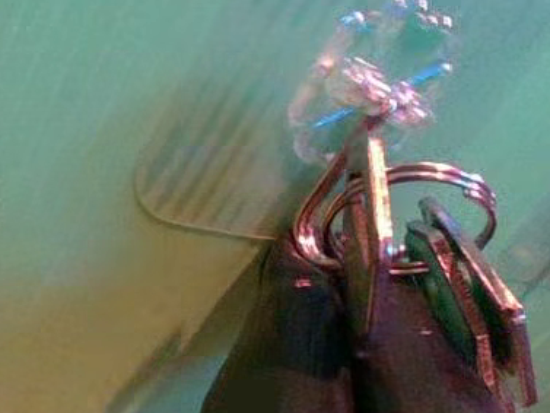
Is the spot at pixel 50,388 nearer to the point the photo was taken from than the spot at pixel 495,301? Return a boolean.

false

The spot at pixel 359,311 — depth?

7 cm

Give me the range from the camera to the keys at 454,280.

8 cm

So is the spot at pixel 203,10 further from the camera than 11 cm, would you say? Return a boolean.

false

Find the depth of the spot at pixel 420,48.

8 cm

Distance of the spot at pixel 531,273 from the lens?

14 cm

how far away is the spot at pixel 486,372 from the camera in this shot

7 cm

